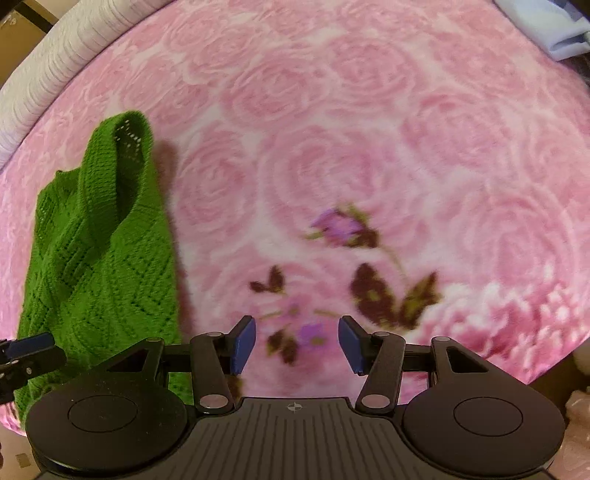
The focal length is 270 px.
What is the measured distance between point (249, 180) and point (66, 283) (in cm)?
24.4

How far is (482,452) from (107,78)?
636 mm

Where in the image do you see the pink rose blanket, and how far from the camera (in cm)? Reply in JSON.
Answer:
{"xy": [332, 148], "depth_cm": 22.1}

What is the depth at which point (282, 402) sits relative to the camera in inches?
2.31

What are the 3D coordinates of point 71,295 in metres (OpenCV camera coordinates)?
(-0.261, 0.043, 0.244)

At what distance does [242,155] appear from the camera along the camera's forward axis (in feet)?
0.796

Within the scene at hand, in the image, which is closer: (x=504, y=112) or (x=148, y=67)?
(x=504, y=112)

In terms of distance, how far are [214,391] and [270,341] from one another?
148 mm

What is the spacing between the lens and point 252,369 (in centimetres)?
20.6

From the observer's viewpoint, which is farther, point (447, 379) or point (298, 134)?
point (298, 134)

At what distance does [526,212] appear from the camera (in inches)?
6.74

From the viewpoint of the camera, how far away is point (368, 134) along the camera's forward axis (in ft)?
0.709

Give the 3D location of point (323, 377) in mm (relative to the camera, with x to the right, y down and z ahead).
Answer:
(21, 89, 193)

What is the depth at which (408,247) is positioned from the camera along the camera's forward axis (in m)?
0.193

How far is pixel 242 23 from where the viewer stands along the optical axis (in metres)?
0.291

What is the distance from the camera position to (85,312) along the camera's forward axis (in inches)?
8.92

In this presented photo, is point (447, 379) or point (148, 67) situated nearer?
point (447, 379)

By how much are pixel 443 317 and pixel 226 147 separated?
243mm
